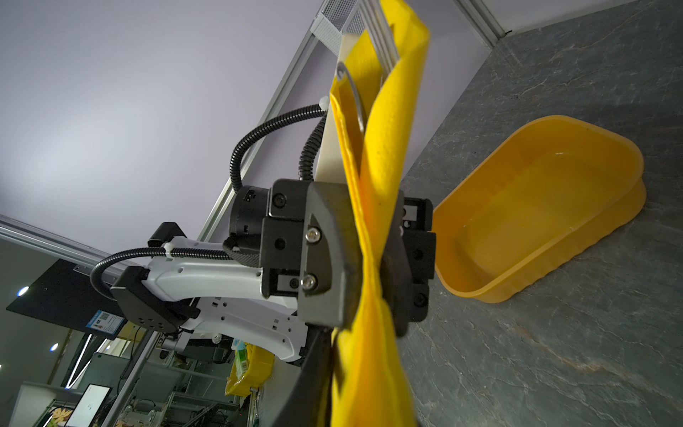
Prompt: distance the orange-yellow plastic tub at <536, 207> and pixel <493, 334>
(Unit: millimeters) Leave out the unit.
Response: 178

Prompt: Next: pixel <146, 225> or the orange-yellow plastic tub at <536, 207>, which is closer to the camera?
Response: orange-yellow plastic tub at <536, 207>

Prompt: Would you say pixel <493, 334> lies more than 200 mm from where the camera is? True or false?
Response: true

